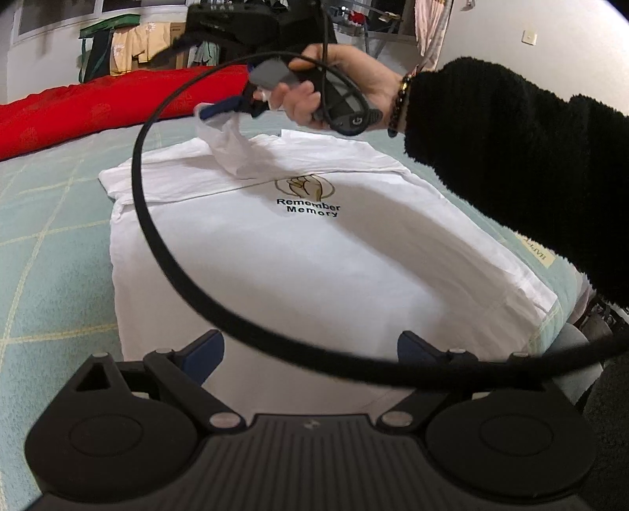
**Question:** what's the gap in depth from the white T-shirt at (275, 267) to the red quilt at (98, 106)
Options: 39.8 cm | 22.3 cm
**Answer:** 22.3 cm

**Question:** How far off is the point at (410, 215) from whoever took this picture?
Options: 37.5 cm | 79.8 cm | 169.9 cm
**Answer:** 37.5 cm

**Question:** Is it the point at (284, 37) or the point at (168, 82) that's farther from the camera?
Options: the point at (284, 37) | the point at (168, 82)
**Answer:** the point at (168, 82)

